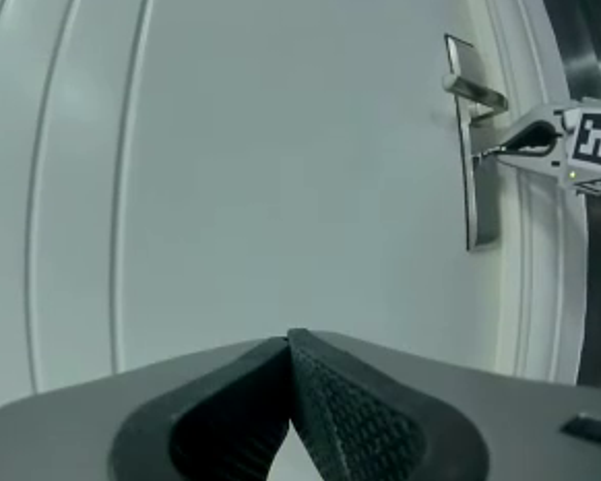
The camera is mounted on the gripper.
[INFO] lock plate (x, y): (478, 188)
